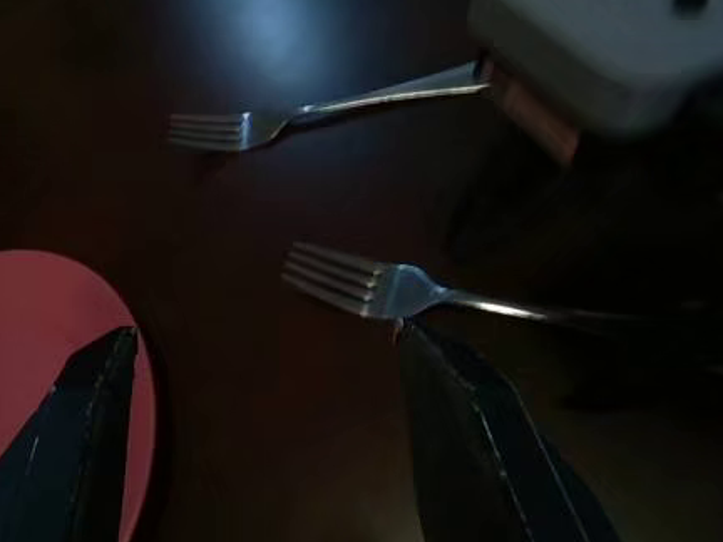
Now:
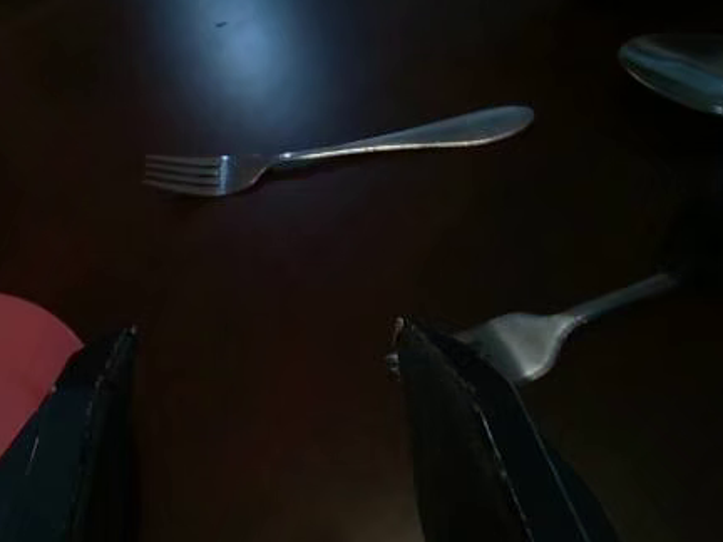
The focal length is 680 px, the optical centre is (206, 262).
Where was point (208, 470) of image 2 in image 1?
[235, 403]
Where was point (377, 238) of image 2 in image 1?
[394, 181]
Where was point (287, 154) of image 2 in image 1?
[305, 108]
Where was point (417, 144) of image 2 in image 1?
[432, 91]
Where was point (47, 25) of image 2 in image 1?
[72, 0]
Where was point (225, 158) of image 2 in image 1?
[246, 115]
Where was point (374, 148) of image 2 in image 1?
[389, 97]
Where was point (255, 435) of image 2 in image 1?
[279, 369]
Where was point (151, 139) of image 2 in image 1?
[174, 101]
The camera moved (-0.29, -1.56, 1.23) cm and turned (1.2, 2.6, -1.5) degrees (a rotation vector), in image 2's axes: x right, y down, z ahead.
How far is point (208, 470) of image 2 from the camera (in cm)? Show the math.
Same point in image 1: (235, 403)
Lens distortion: small
With the camera's turn undone = (235, 403) rotated by (-1.2, -2.6, 1.5) degrees = (200, 418)
Shift in y = 418 - 470 = -52 px
Pixels from centre = 418 - 262 = 156 px
Depth = (focal length × move down - pixels from centre × move ahead) / shift = (680 × (-1.56) - 156 × 1.23) / (-52) = (-1060.8 - 191.88) / (-52) = -1252.68 / (-52) = 24.1 cm
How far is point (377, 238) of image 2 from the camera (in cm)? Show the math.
Same point in image 1: (394, 181)
Lens distortion: small
With the camera's turn undone = (394, 181) rotated by (-1.2, -2.6, 1.5) degrees = (363, 201)
Shift in y = 201 - 238 = -37 px
Pixels from centre = 201 - 262 = -61 px
Depth = (focal length × move down - pixels from centre × move ahead) / shift = (680 × (-1.56) - (-61) × 1.23) / (-37) = (-1060.8 - (-75.03)) / (-37) = -985.77 / (-37) = 26.6 cm
